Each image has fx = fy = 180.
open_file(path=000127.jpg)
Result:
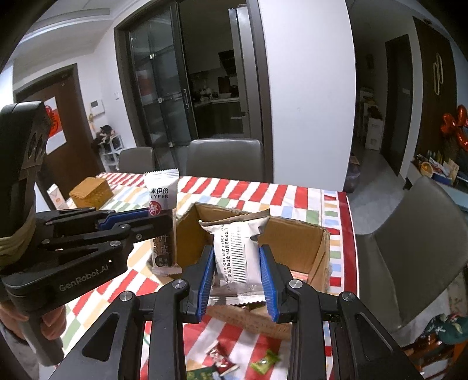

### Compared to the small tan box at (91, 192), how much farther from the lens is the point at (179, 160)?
The point at (179, 160) sits 133.2 centimeters further back.

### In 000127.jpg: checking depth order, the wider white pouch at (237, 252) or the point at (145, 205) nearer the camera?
I'd say the wider white pouch at (237, 252).

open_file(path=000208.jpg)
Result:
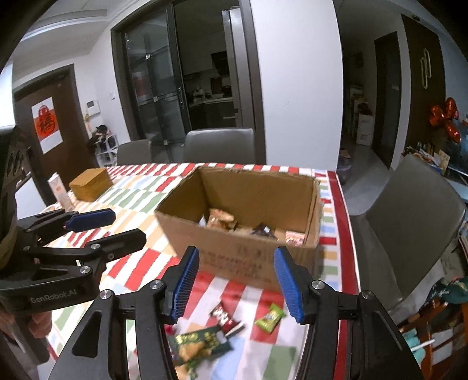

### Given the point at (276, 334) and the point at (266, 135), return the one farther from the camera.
The point at (266, 135) is the more distant one.

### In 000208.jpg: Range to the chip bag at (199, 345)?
The camera is 19.4 centimeters from the chip bag at (199, 345).

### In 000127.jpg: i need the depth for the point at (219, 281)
10.8 centimeters, roughly.

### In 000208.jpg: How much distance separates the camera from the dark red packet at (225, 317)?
It's about 23.6 centimeters away.

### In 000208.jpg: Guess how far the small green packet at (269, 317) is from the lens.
23.3 centimeters.

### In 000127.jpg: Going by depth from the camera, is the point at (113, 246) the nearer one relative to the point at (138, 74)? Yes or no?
yes

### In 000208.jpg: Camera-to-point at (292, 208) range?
About 33.0 centimeters from the camera.

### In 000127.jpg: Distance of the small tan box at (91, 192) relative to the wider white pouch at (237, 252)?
I'd say 78.8 centimeters.

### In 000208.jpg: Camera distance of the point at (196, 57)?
About 271.9 centimeters from the camera.

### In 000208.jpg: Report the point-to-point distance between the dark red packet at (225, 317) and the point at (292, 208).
It's about 22.6 centimeters.

